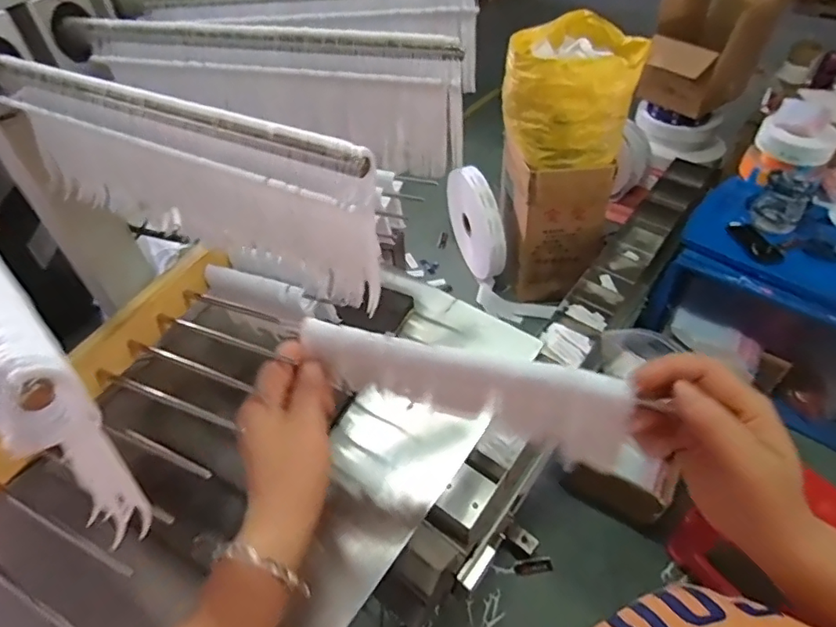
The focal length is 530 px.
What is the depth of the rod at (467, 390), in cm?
34.6
